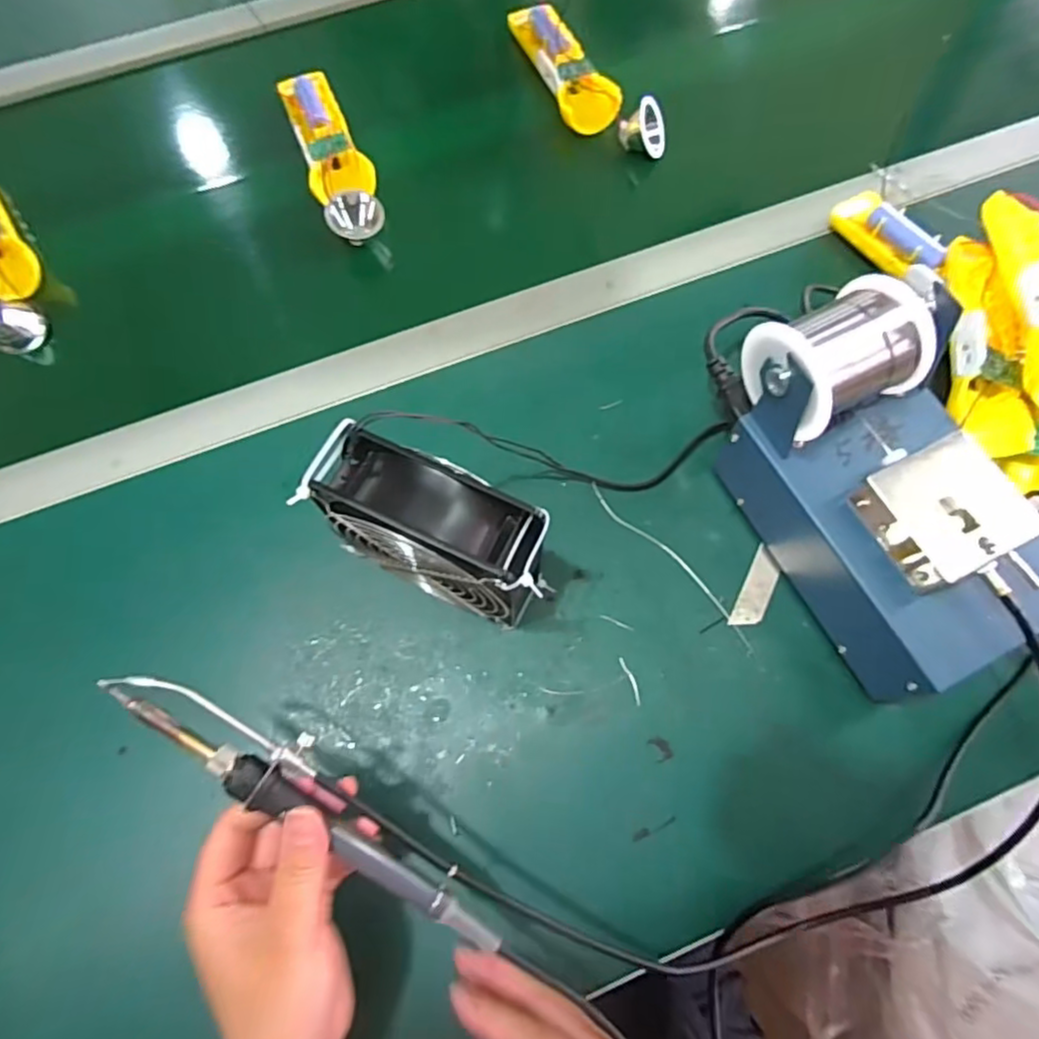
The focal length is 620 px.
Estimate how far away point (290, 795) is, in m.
0.28
